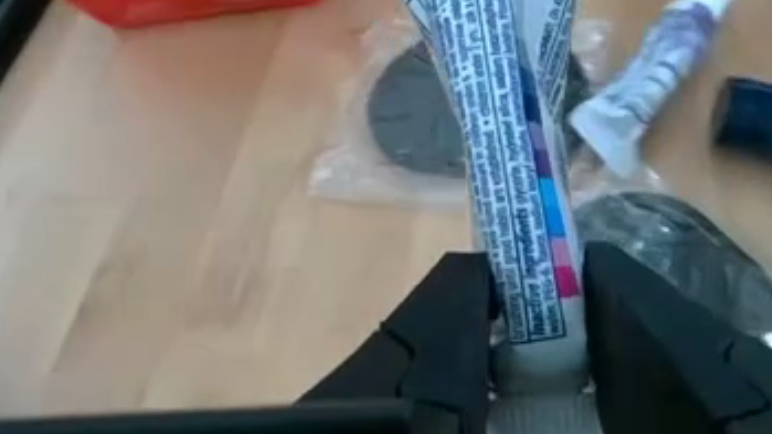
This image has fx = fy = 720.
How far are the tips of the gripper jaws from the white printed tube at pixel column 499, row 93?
About 2.9 cm from the white printed tube at pixel column 499, row 93.
